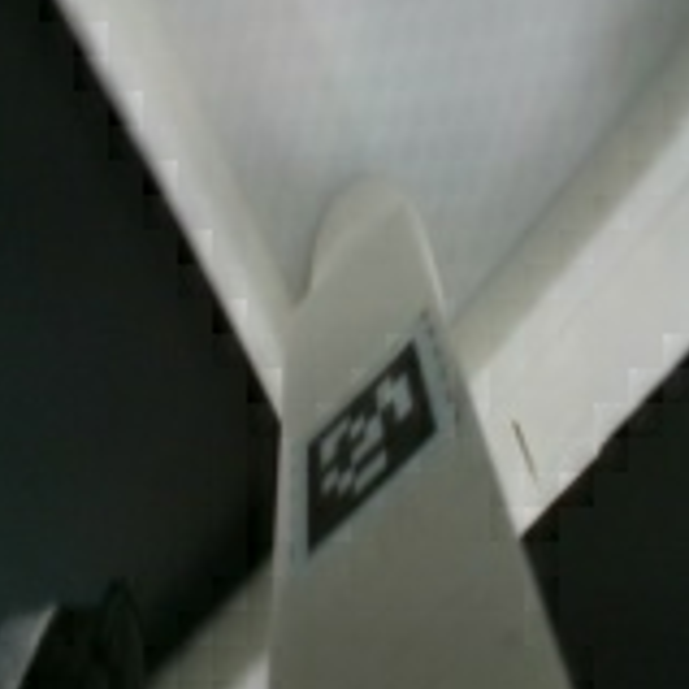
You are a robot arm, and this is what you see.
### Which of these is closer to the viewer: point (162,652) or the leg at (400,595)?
leg at (400,595)

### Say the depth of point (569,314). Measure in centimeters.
16.2

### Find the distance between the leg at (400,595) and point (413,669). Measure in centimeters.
0.8

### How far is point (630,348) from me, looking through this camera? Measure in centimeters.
16.3

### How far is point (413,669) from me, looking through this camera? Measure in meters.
0.076

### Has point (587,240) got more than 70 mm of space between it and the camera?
Yep.

